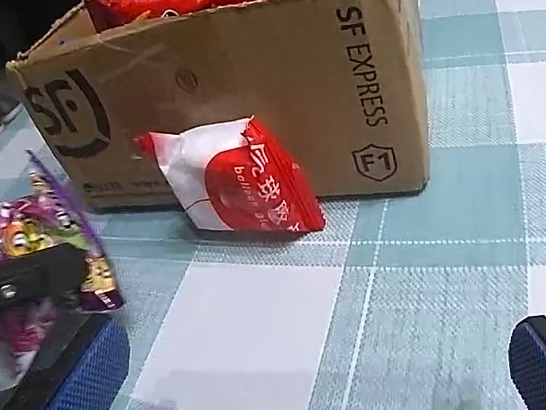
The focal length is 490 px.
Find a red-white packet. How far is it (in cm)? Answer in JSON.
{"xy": [237, 187], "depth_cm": 21.9}
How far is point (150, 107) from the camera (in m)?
0.231
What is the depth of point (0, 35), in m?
2.371
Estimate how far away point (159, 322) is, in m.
0.228
